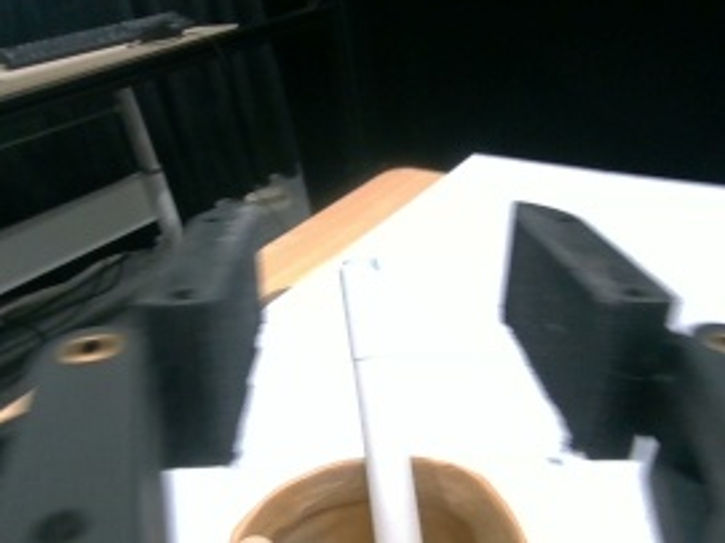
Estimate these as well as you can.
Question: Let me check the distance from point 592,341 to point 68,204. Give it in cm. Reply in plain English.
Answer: Straight line: 170.6 centimeters.

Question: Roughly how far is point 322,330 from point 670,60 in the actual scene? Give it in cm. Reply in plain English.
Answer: Roughly 83.9 centimeters in a straight line.

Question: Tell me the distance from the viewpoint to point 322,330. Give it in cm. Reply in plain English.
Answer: Estimated at 35.7 centimeters.

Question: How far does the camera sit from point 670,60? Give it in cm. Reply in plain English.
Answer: It's 91.9 centimeters away.

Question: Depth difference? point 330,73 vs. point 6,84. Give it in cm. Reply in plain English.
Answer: Just about 34.5 centimeters.

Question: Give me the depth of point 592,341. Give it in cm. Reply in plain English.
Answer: It's 8.5 centimeters away.

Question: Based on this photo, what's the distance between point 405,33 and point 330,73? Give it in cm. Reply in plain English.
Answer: I'd say 20.9 centimeters.

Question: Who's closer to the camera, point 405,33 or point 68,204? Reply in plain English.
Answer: Point 405,33 is in front.

